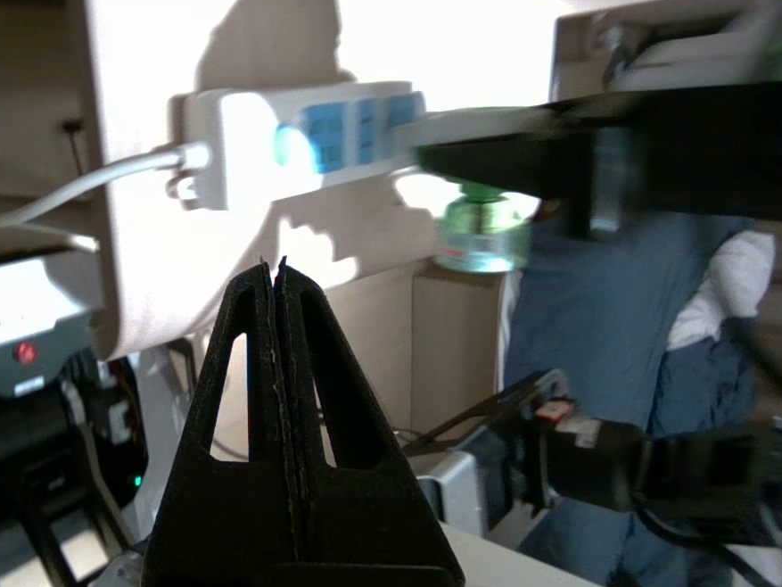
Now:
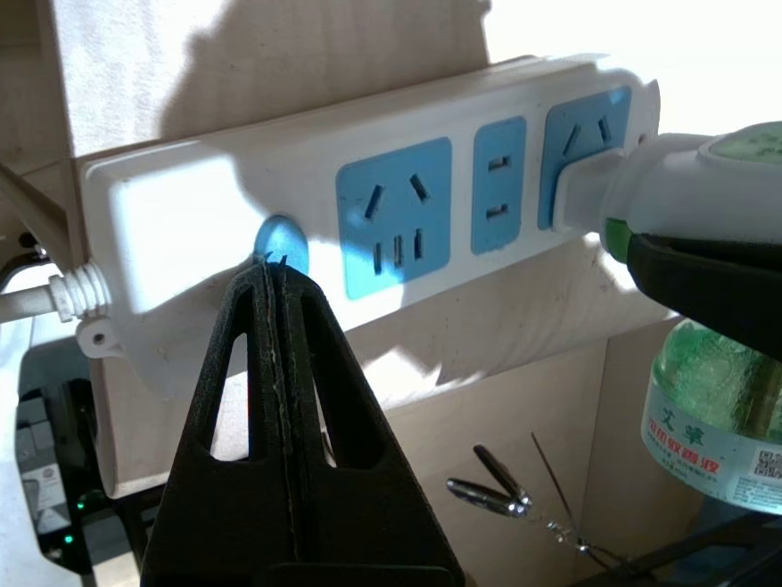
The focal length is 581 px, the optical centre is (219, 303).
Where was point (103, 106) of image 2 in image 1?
[114, 117]
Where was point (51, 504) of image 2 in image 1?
out of view
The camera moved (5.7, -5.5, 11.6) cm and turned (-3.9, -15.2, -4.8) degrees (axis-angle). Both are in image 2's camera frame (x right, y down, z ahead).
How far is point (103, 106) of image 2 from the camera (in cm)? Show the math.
Same point in image 1: (114, 117)
Lens distortion: small
Without the rotation = (114, 117) rotated by (3.9, 15.2, 4.8) degrees = (286, 72)
Parallax in x = 286 - 103 = 183 px
Pixels from centre = 286 - 219 = 67 px
Depth = (focal length × move right - pixels from centre × move ahead) / parallax = (581 × 5.7 - 67 × 11.6) / 183 = (3311.7 - 777.2) / 183 = 2534.5 / 183 = 13.8 cm
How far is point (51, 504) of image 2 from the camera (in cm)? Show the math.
Same point in image 1: out of view, so can't triangulate
Depth by eye ≈ 77.8 cm
